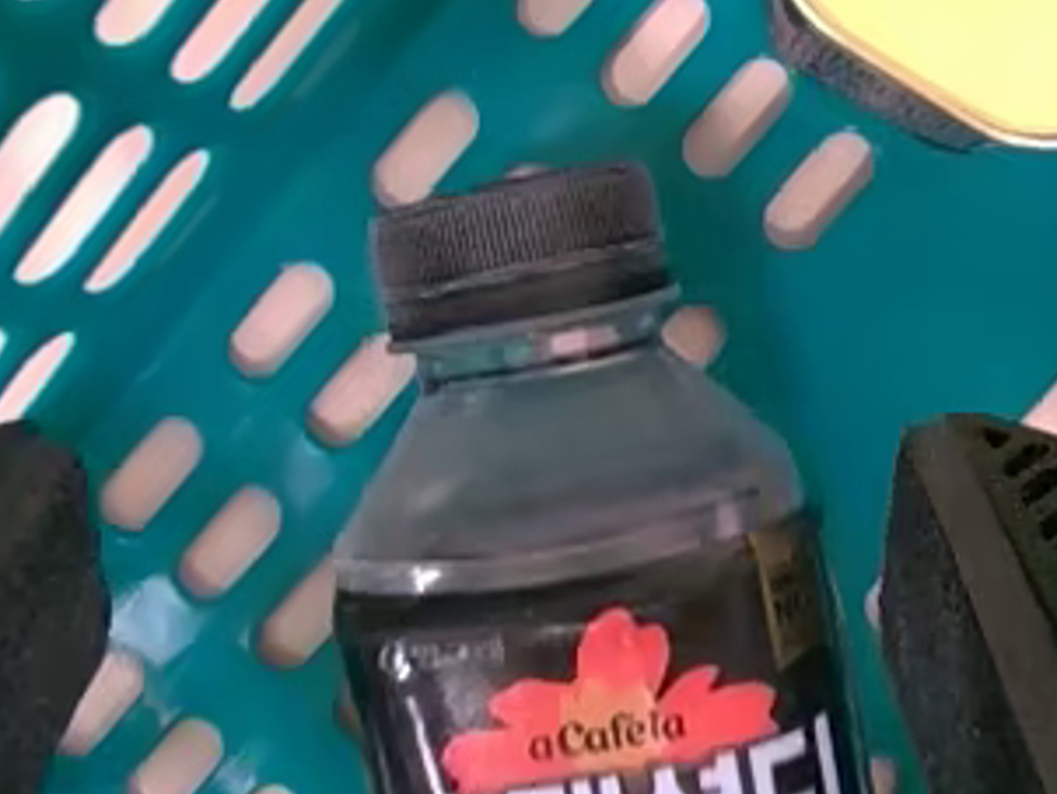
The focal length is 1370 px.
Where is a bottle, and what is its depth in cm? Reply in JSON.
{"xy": [586, 634], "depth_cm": 16.1}
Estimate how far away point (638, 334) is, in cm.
18.1
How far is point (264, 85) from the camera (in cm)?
19.2
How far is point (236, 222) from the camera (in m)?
0.220
